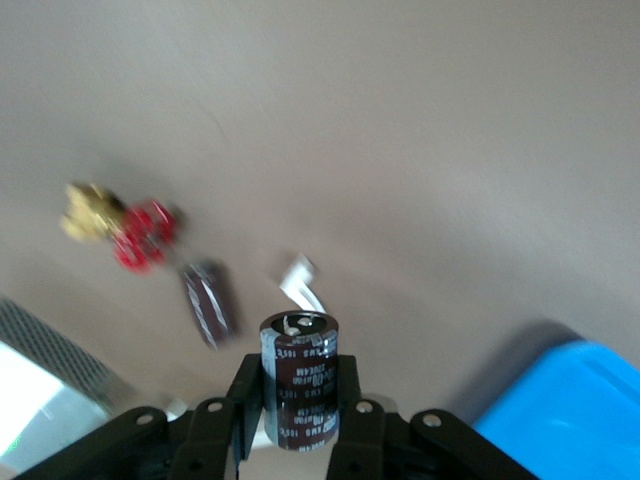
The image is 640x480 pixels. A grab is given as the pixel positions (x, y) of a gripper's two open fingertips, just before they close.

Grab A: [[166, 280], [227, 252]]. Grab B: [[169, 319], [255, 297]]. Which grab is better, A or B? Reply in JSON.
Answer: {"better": "B", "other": "slips"}

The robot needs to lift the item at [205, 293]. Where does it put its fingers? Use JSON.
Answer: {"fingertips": [[179, 312], [242, 299]]}

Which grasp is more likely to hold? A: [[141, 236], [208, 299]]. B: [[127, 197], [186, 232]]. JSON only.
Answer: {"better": "B", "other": "finger_hits_object"}

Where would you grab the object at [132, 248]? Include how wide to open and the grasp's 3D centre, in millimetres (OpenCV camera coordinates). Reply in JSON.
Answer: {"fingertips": [[120, 218], [179, 242]], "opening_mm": 44, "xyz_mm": [-127, -10, 284]}

